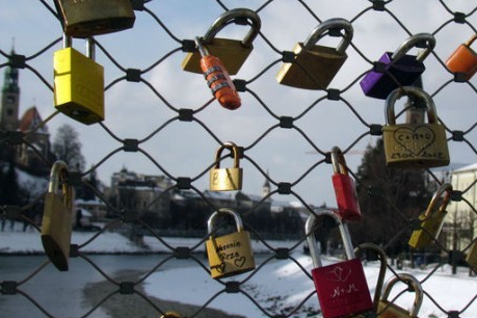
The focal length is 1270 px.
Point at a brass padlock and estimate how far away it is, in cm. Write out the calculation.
Pixel: (58, 216)
Opposite edges: (56, 267), (59, 161)
Apparent span = sqrt((59 - 56)^2 + (267 - 161)^2) = 106 px
Physical span: about 6.4 cm
Depth = focal length * physical span / apparent span = 1270 * 6.4 / 106 = 76.7 cm
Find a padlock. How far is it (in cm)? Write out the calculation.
Pixel: (338, 275)
Opposite edges: (318, 210), (349, 316)
Apparent span = sqrt((349 - 318)^2 + (316 - 210)^2) = 110 px
Physical span: about 7.4 cm
Depth = focal length * physical span / apparent span = 1270 * 7.4 / 110 = 85.4 cm
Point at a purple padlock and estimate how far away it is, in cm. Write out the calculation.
Pixel: (397, 68)
Opposite edges: (365, 95), (433, 37)
Apparent span = sqrt((433 - 365)^2 + (95 - 37)^2) = 89 px
Physical span: about 6.5 cm
Depth = focal length * physical span / apparent span = 1270 * 6.5 / 89 = 92.8 cm
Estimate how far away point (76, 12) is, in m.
0.77
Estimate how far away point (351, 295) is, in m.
0.85
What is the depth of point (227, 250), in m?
0.87
